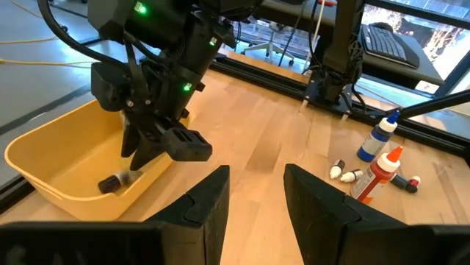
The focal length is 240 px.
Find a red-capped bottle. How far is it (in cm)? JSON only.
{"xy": [379, 173], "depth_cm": 36.0}
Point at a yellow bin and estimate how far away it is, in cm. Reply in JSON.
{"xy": [64, 155], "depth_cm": 33.6}
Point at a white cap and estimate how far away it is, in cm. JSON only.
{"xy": [387, 126], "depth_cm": 44.1}
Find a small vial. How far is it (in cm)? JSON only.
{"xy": [338, 165], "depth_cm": 44.8}
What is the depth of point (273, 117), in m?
0.554
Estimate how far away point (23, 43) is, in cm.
233.0
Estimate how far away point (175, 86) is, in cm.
26.1
